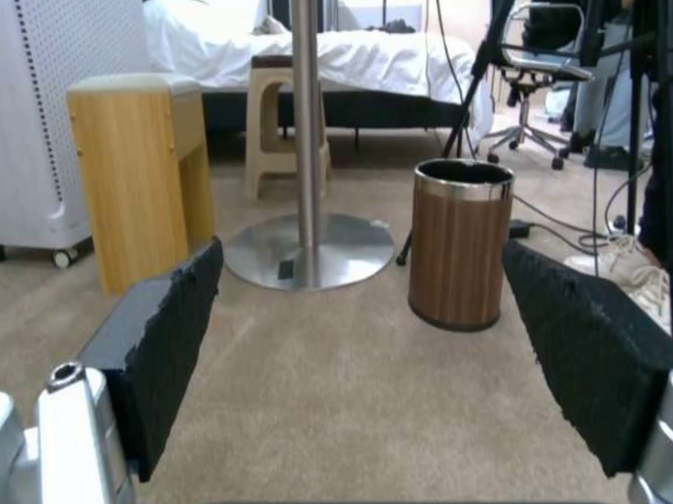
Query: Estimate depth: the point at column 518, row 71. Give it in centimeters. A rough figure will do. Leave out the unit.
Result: 217
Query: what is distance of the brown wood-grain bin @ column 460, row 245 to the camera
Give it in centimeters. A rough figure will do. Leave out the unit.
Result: 78
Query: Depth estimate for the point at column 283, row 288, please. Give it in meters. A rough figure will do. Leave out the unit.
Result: 1.01
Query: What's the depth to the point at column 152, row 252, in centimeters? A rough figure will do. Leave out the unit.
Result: 99
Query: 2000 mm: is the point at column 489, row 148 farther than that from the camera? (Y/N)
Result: Y
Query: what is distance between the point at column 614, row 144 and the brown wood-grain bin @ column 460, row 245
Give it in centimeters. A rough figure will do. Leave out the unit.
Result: 194
